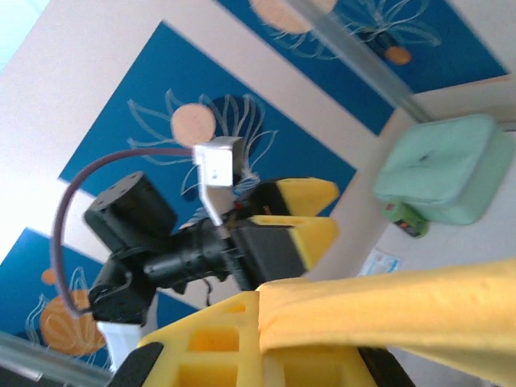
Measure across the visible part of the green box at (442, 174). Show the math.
True size ≈ 24.5 cm
Endpoints: (422, 215), (472, 115)
Apparent size = √((472 - 422)² + (215 - 115)²) = 112 px
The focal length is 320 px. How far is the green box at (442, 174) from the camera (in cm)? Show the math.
Distance = focal length × true size / apparent size = 320 × 24.5 / 112 = 70.0 cm
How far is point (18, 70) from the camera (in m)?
0.63
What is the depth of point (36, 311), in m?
0.70
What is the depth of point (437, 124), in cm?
77.0
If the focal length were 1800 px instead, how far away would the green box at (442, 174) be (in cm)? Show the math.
Distance = focal length × true size / apparent size = 1800 × 24.5 / 112 = 393.8 cm
